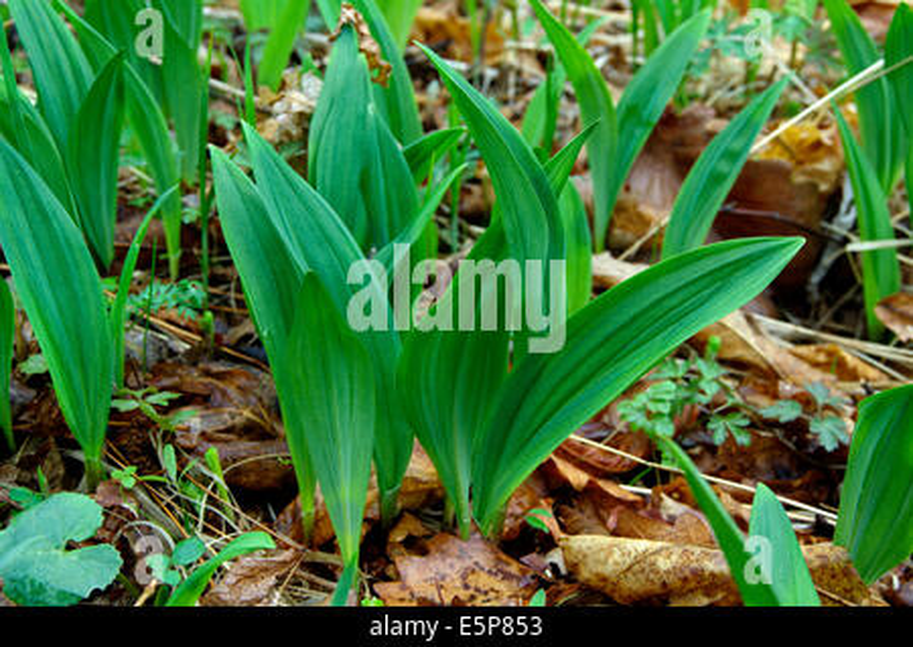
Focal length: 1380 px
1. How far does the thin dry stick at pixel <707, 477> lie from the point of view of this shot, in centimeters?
About 71.0 centimeters from the camera.
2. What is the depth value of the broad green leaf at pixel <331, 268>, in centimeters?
Somewhere near 57.2 centimeters.
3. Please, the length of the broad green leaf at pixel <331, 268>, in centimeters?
It comes to about 16.6 centimeters.
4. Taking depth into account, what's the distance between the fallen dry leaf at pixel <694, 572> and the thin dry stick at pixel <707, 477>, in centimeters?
Best guess: 11.5 centimeters.
